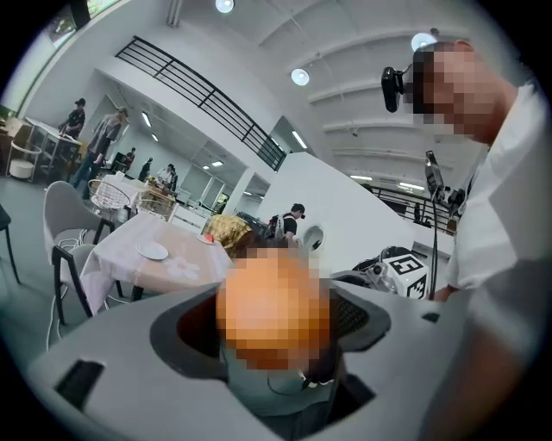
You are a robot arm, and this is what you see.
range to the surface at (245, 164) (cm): 374.1
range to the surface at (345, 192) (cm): 267.1
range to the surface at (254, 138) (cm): 373.6
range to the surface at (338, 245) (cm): 234.1
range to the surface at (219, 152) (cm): 396.5
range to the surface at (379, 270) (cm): 20.4
